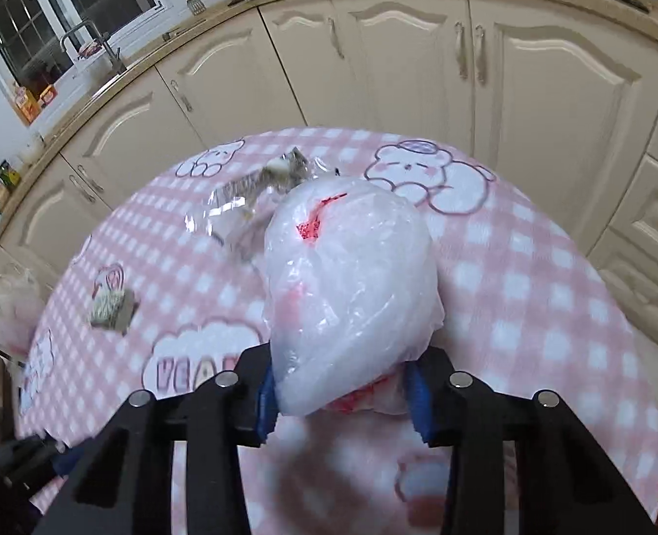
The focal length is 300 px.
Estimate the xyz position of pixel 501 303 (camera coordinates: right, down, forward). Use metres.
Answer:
(0.077, 0.017, 0.119)

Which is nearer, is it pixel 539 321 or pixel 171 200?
pixel 539 321

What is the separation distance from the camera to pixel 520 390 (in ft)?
0.32

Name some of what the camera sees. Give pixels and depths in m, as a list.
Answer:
- plastic bag (350, 289): 0.093 m

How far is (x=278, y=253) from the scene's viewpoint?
0.388ft

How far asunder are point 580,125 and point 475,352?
584 mm

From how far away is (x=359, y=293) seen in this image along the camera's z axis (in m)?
0.09

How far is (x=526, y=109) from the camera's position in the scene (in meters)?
0.46

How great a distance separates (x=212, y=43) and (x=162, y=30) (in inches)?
23.95

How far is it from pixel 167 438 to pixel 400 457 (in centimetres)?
8.7

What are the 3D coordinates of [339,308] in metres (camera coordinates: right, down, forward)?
(0.003, 0.012, 0.091)

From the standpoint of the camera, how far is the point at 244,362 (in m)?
0.10

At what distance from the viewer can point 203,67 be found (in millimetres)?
818

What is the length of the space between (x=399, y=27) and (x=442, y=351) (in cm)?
73.8

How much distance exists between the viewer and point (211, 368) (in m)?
0.15

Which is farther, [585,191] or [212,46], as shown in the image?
[212,46]

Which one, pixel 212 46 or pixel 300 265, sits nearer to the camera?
pixel 300 265

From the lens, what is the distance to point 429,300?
0.09 meters
